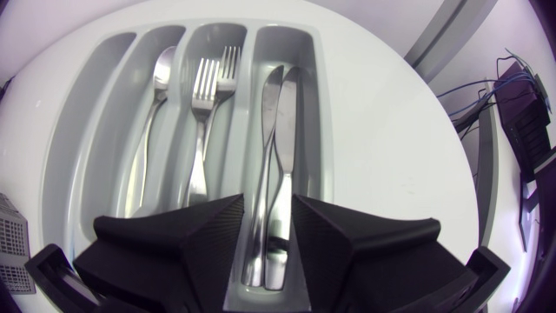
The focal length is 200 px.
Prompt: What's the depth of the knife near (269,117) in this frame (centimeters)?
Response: roughly 19.2 cm

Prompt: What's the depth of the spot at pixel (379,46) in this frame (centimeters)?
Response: roughly 27.4 cm

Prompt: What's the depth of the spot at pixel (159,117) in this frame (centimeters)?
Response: roughly 18.2 cm

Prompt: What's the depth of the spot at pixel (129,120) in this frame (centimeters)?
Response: roughly 17.0 cm

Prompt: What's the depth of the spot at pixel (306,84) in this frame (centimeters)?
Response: roughly 18.0 cm

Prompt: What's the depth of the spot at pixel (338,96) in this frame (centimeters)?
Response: roughly 21.7 cm

